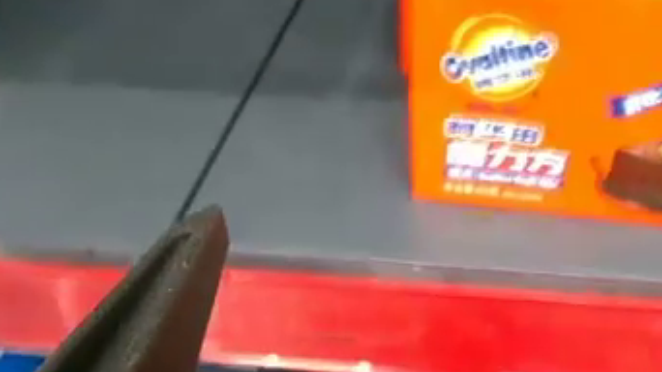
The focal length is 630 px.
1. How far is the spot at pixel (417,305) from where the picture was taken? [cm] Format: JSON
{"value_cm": 25.1}
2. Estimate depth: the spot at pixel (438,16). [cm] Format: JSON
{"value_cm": 23.1}
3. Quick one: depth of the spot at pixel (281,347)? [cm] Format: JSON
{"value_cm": 26.9}
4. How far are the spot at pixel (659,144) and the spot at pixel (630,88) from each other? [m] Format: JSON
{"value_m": 0.029}
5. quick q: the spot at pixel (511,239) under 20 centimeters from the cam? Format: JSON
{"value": false}
